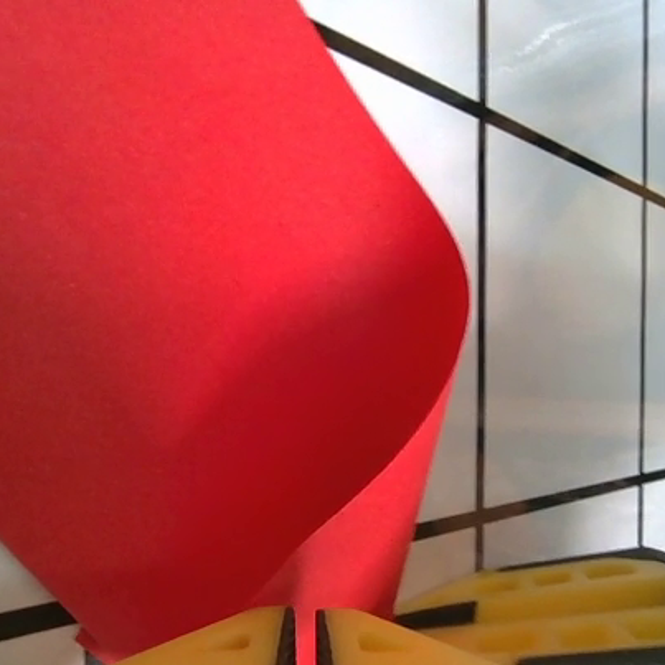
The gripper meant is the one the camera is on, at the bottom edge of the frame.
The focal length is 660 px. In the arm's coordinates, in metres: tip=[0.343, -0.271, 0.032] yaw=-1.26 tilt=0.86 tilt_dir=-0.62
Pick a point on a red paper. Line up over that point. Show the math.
Red paper: at (103, 297)
Where the gripper would land: (216, 603)
Offset right in the picture ~ -0.021 m
Offset up in the picture ~ 0.050 m
Picture right, in the arm's axes = (cos(yaw), sin(yaw)) = (cos(-1.26), sin(-1.26)) = (0.306, -0.952)
Picture up, in the arm's axes = (-sin(yaw), cos(yaw)) = (0.952, 0.306)
Move = offset right * picture right + offset up * picture up = -0.021 * (0.306, -0.952) + 0.050 * (0.952, 0.306) = (0.041, 0.035) m
New position = tip + move = (0.343, -0.271) + (0.041, 0.035) = (0.384, -0.236) m
Length of the move = sqrt(0.041**2 + 0.035**2) = 0.054 m
Lined up already (within 0.02 m)? 0.054 >= 0.02, so no
